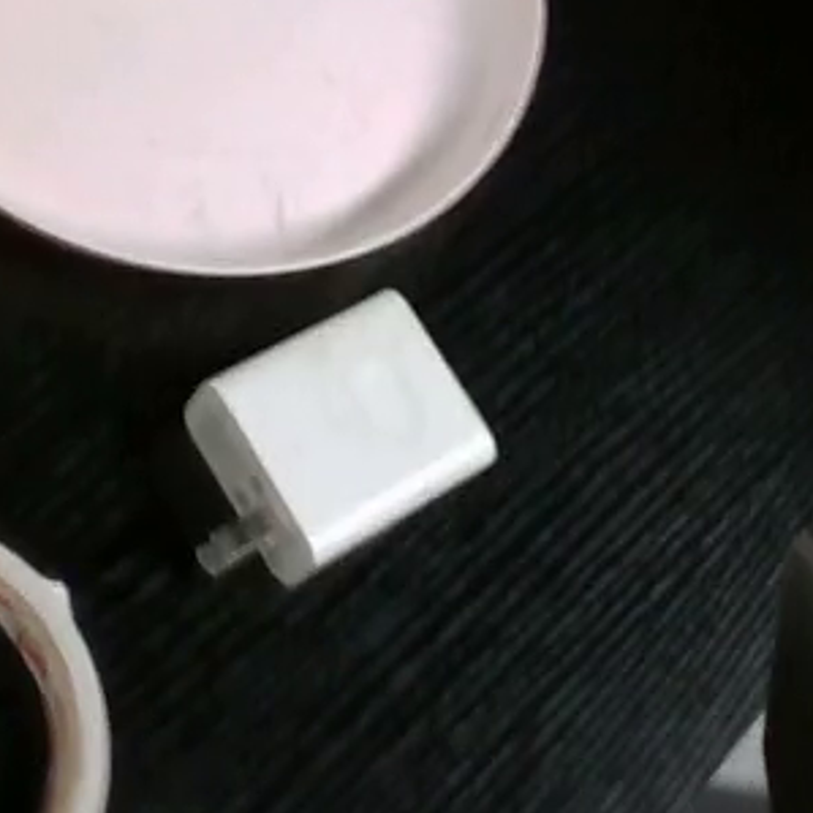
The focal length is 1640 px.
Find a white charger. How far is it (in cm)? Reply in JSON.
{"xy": [335, 433], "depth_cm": 35.5}
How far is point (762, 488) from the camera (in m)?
0.410
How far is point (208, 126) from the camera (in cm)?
41.7
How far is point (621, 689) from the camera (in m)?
0.378
